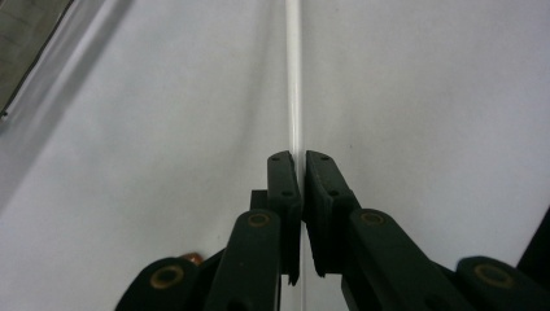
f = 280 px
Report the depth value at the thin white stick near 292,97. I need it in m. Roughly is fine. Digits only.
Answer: 0.14
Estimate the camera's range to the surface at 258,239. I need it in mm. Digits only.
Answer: 63
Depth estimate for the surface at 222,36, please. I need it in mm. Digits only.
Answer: 143
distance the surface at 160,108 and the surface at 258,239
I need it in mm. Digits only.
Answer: 104
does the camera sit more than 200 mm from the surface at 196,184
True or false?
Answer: False.
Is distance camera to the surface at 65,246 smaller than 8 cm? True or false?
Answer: False.
